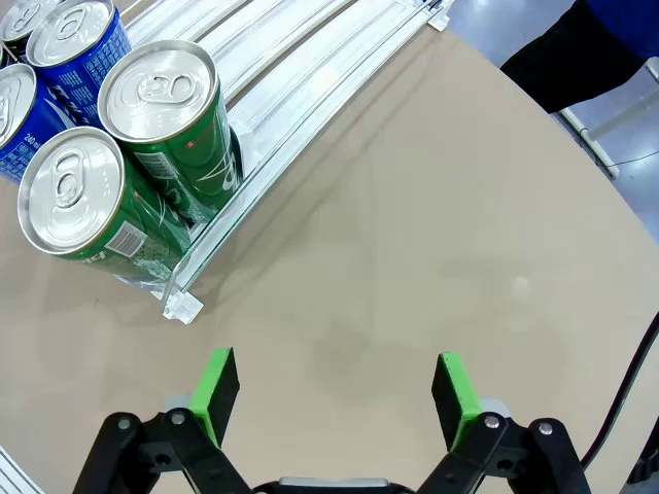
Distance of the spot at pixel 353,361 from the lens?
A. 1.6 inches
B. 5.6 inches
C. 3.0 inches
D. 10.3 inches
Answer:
D
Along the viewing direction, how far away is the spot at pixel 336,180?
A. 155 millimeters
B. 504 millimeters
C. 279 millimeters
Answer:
C
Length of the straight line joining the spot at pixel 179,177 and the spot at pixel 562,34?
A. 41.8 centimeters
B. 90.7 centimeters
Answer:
B
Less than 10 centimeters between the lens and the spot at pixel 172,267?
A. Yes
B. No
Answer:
B
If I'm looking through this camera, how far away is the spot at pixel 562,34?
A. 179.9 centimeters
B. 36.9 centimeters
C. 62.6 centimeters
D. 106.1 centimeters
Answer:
C
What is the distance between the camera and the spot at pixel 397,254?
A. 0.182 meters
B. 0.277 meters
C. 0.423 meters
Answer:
B
